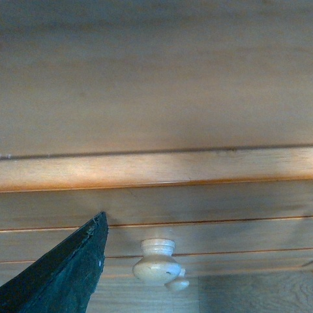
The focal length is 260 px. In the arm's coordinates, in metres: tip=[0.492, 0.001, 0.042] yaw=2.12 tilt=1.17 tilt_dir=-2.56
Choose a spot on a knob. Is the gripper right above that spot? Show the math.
Knob: at (156, 261)
Where the gripper would land: (208, 217)
Error right in the picture ≈ -0.023 m
Error up in the picture ≈ -0.009 m
Picture right, in the arm's axes = (cos(yaw), sin(yaw)) = (cos(2.12), sin(2.12)) = (-0.522, 0.853)
Picture up, in the arm's axes = (-sin(yaw), cos(yaw)) = (-0.853, -0.522)
Move = error right × picture right + error up × picture up = -0.023 × (-0.522, 0.853) + (-0.009) × (-0.853, -0.522) = (0.020, -0.015) m
New position = tip + move = (0.492, 0.001) + (0.020, -0.015) = (0.512, -0.014) m
Distance to move = √(0.020² + (-0.015)²) = 0.025 m
Lined up (within 0.02 m)? 0.025 ≥ 0.02, so no
